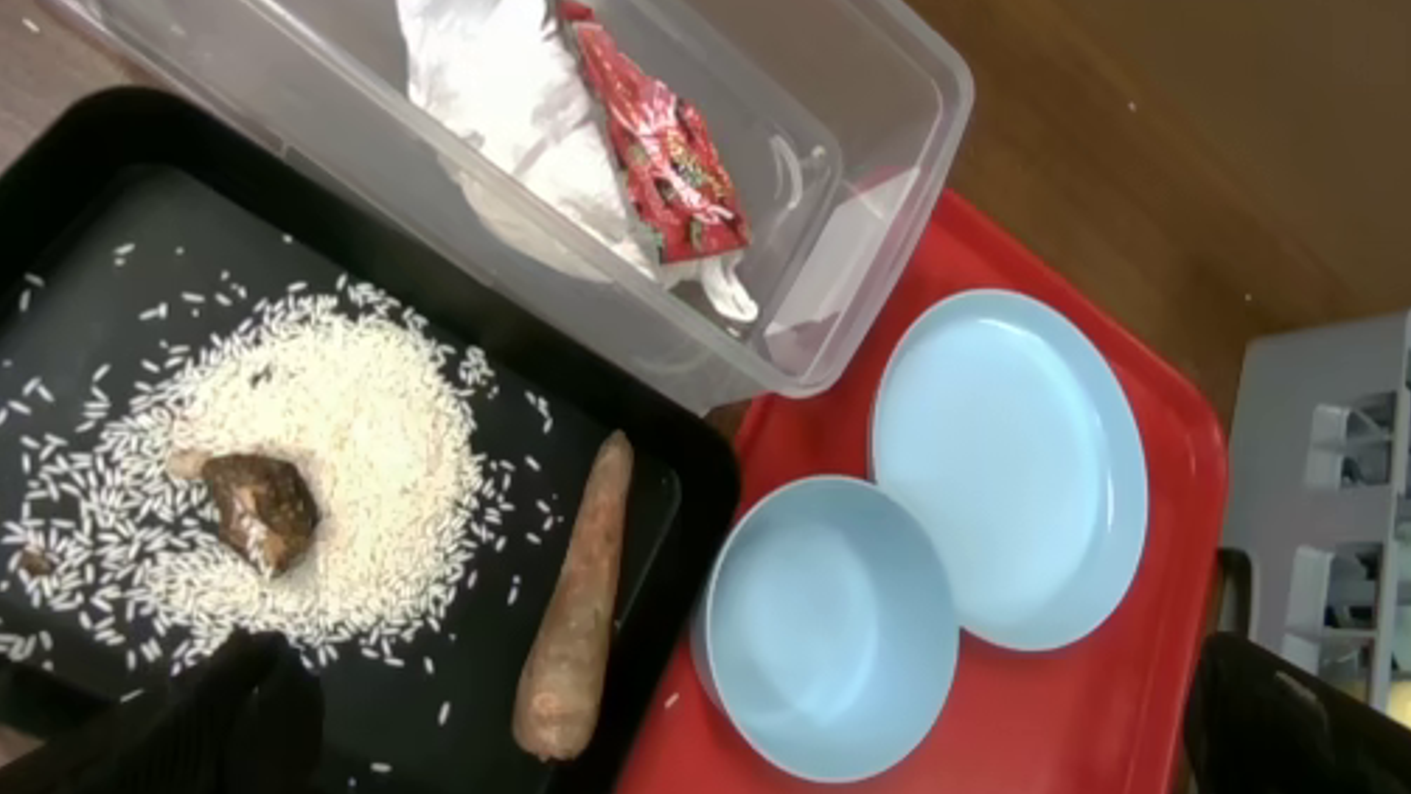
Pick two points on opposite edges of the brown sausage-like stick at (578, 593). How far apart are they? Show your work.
Real size ≈ 12.3 cm
Edges: (546, 759), (610, 437)
Size in the image = √((610 - 546)² + (759 - 437)²) = 328 px
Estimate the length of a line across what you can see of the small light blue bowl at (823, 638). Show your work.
Real size ≈ 11.3 cm
Edges: (734, 726), (925, 536)
Size in the image = √((925 - 734)² + (726 - 536)²) = 269 px
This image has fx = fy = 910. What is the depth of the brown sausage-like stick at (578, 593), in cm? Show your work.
Distance from the camera = focal length · real size / size in the image = 910 · 12.3 / 328 = 34.1 cm
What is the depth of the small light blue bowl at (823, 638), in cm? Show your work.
Distance from the camera = focal length · real size / size in the image = 910 · 11.3 / 269 = 38.2 cm
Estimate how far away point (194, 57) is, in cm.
33.1
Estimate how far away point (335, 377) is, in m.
0.340
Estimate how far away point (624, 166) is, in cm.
38.9
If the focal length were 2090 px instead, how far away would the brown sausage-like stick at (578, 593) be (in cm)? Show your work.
Distance from the camera = focal length · real size / size in the image = 2090 · 12.3 / 328 = 78.4 cm
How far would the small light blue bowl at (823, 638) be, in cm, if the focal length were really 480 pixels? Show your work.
Distance from the camera = focal length · real size / size in the image = 480 · 11.3 / 269 = 20.2 cm
